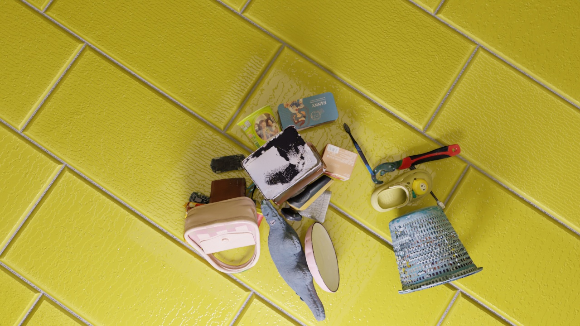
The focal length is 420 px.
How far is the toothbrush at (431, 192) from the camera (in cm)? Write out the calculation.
Edges: (411, 166), (444, 208)
True span parallel to the image plane ≈ 15.8 cm
Apparent span = sqrt((444 - 411)^2 + (208 - 166)^2) = 53 px
Distance = focal length * true span / apparent span = 420 * 15.8 / 53 = 125.2 cm
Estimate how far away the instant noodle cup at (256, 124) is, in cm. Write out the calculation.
Edges: (242, 131), (271, 109)
True span parallel to the image plane ≈ 10.5 cm
Apparent span = sqrt((271 - 242)^2 + (131 - 109)^2) = 36 px
Distance = focal length * true span / apparent span = 420 * 10.5 / 36 = 122.5 cm
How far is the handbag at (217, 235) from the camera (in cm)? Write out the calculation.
Edges: (228, 199), (228, 273)
True span parallel to the image plane ≈ 20.3 cm
Apparent span = 273 - 199 = 74 px
Distance = focal length * true span / apparent span = 420 * 20.3 / 74 = 115.2 cm
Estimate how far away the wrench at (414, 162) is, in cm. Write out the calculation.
Edges: (372, 177), (458, 144)
True span parallel to the image plane ≈ 27.1 cm
Apparent span = sqrt((458 - 372)^2 + (177 - 144)^2) = 92 px
Distance = focal length * true span / apparent span = 420 * 27.1 / 92 = 123.7 cm
